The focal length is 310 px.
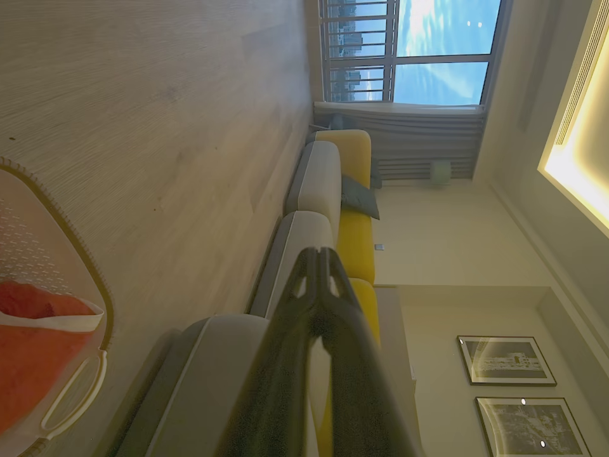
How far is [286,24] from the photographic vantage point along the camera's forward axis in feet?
7.434

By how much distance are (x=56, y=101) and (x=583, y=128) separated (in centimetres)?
386.9

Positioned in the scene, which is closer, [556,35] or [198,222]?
[198,222]

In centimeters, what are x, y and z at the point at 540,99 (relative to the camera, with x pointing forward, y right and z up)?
(290.0, 239.1, 131.5)

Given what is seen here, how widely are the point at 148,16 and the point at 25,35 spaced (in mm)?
362

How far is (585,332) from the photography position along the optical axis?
7.188ft

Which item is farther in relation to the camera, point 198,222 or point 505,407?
point 505,407

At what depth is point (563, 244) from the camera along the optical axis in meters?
2.666

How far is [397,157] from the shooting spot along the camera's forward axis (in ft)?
13.016

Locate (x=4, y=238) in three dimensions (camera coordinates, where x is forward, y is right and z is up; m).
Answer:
(0.402, -0.379, -0.013)

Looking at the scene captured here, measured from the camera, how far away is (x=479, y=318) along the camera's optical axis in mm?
2739

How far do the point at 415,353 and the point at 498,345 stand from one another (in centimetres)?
72.6

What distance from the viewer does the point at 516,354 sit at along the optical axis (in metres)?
2.444

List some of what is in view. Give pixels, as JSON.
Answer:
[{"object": "window", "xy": [430, 50]}]

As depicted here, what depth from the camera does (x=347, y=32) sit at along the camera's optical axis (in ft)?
11.576

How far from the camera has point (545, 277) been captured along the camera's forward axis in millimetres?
2601

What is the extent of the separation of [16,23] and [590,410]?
3396 mm

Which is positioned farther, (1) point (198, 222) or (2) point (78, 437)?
(1) point (198, 222)
